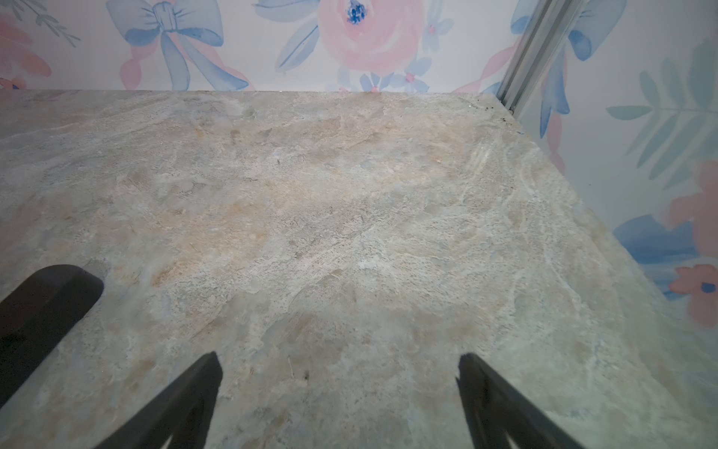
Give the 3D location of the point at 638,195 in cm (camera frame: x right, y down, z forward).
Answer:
(30.1, -2.8, 25.5)

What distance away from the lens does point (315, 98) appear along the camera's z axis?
1.195 ft

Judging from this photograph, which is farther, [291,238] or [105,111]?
[105,111]

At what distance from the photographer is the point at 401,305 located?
0.18 meters

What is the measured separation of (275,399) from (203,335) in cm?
6.3

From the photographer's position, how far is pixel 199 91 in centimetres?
37.1

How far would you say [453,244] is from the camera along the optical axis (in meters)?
0.21

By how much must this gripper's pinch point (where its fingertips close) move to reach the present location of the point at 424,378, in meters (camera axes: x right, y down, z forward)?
(0.049, 0.037, 0.058)

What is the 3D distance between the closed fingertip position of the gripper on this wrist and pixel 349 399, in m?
0.07

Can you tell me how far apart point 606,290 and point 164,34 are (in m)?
0.56

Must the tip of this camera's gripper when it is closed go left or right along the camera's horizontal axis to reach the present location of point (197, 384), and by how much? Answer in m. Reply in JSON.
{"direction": "left", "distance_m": 0.047}

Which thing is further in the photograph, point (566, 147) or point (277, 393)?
point (566, 147)

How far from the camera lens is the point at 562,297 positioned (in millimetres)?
188

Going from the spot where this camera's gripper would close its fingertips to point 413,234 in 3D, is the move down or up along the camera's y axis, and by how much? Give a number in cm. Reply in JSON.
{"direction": "up", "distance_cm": 4.3}

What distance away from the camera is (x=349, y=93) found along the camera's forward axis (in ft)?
1.24

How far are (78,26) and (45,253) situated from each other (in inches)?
12.70

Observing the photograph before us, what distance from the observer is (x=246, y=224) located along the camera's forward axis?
222 mm

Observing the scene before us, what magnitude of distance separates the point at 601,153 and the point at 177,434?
431 mm

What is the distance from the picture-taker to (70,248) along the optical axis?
203 mm

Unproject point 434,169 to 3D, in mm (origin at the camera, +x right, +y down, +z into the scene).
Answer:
(100, -57, 275)

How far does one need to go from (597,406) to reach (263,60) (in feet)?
1.58

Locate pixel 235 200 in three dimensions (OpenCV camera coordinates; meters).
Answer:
(-0.103, -0.022, 0.240)

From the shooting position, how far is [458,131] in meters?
0.32

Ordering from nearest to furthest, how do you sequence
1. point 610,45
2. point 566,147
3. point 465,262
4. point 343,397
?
point 343,397, point 465,262, point 610,45, point 566,147

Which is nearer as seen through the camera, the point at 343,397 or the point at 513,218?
the point at 343,397

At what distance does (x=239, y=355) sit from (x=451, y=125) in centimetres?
33.4

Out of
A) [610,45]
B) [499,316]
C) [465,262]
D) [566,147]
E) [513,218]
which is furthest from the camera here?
[566,147]
